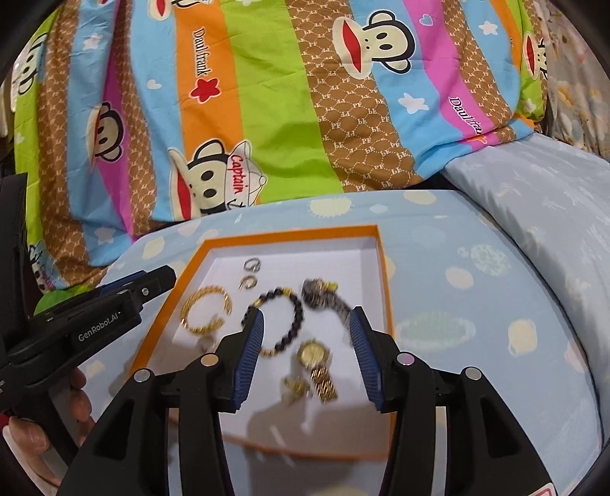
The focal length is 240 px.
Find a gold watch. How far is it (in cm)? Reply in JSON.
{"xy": [315, 357], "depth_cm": 15.8}
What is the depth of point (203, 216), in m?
0.44
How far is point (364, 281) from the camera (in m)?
0.22
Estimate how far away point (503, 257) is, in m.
0.20
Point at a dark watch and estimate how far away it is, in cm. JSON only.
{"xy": [320, 296], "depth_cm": 20.3}
